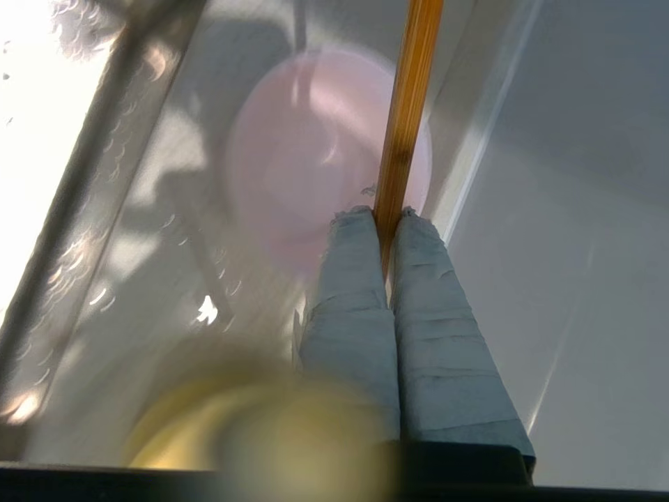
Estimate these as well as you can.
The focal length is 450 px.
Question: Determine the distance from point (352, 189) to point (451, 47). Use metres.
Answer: ~0.121 metres

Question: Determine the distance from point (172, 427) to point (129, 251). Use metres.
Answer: ~0.104 metres

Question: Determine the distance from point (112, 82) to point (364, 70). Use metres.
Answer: ~0.270 metres

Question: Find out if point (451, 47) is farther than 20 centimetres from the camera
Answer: Yes.

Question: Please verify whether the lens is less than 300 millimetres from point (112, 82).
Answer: No.

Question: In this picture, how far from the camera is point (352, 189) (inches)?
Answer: Depth: 10.9 inches.

